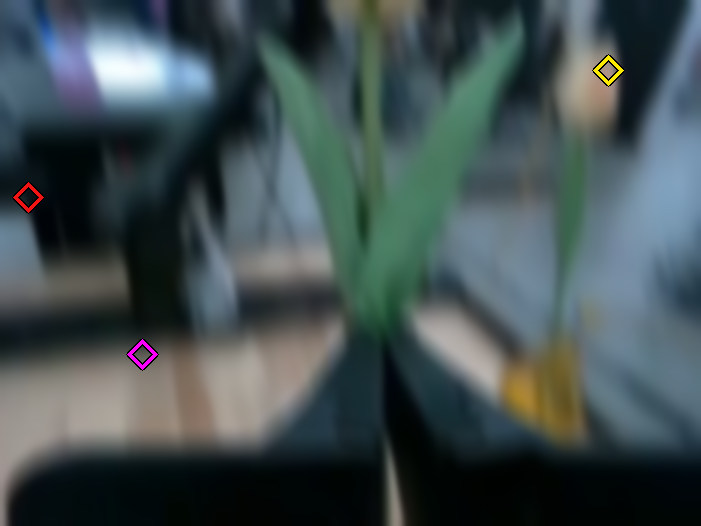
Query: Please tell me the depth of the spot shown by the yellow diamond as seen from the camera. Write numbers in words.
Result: Twenty-eight centimetres
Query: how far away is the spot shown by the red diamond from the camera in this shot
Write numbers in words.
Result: Sixty-five centimetres
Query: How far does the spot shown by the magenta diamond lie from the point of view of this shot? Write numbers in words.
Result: Forty-seven centimetres
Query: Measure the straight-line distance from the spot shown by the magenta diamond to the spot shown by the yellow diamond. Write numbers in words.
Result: Forty-six centimetres
